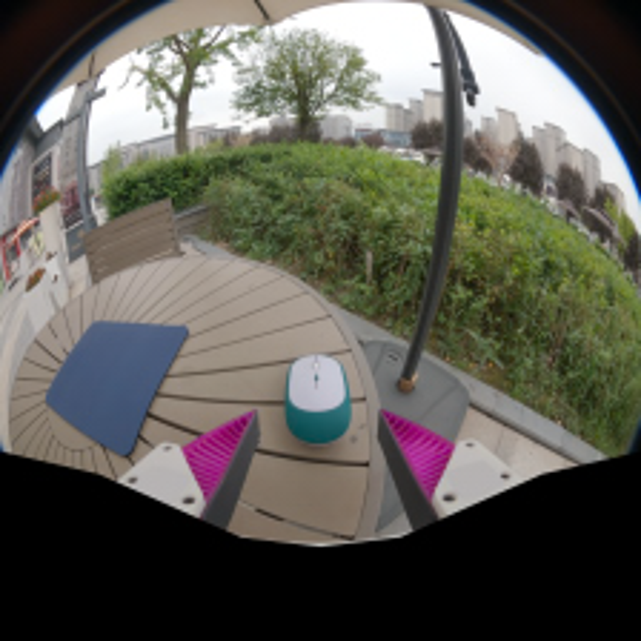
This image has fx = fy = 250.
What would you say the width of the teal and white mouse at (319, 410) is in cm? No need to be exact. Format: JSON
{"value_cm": 5}

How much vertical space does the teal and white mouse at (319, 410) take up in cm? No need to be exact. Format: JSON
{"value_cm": 3}

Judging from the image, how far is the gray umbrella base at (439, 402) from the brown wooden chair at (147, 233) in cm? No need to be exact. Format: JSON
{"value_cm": 142}

